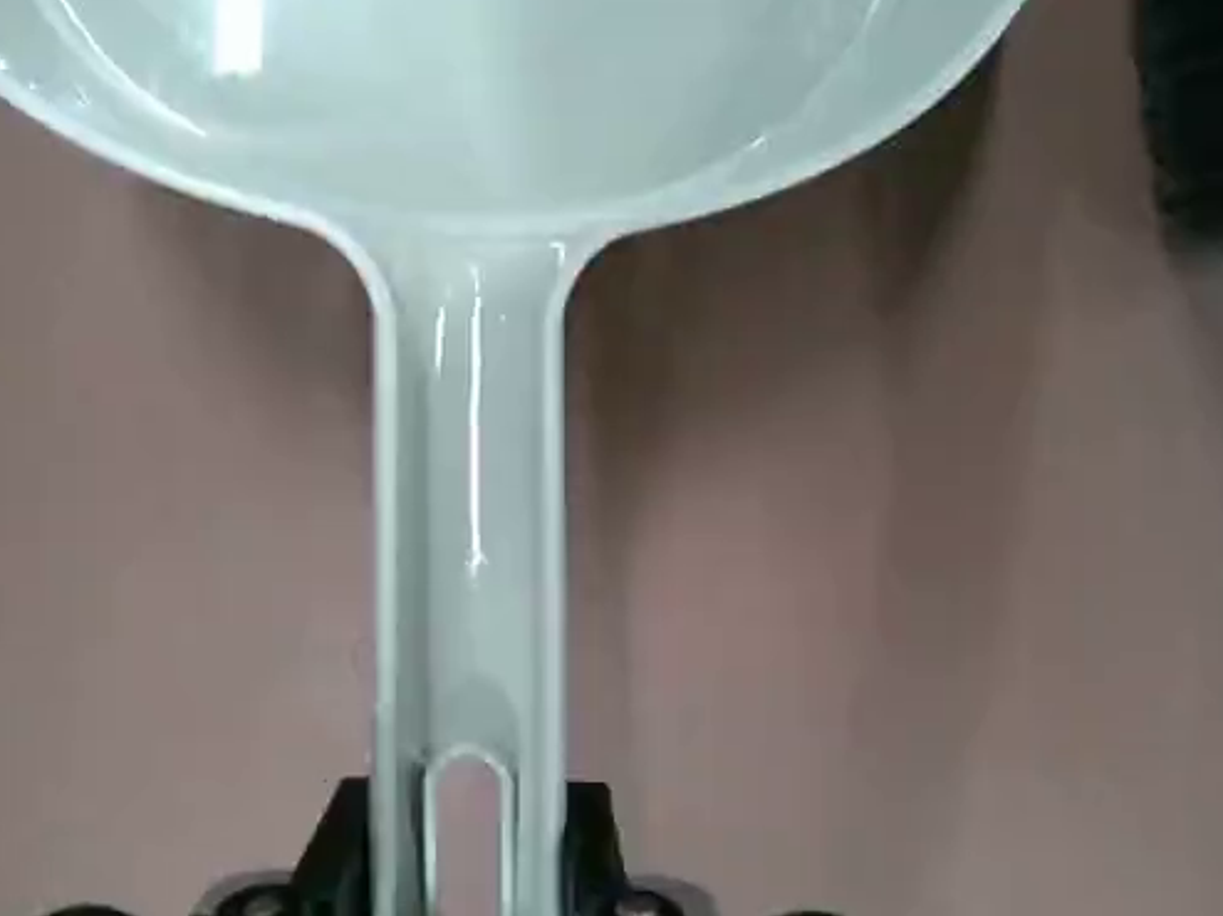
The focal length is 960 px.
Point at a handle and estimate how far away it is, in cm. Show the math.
Pixel: (466, 308)
Endpoints: (379, 664), (562, 671)
Size in the image = sqrt((562 - 379)^2 + (671 - 664)^2) = 183 px
True size: about 2.7 cm
Distance = focal length * true size / size in the image = 960 * 2.7 / 183 = 14.2 cm
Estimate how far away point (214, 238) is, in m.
0.242
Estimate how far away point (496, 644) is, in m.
0.147
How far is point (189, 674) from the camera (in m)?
0.266
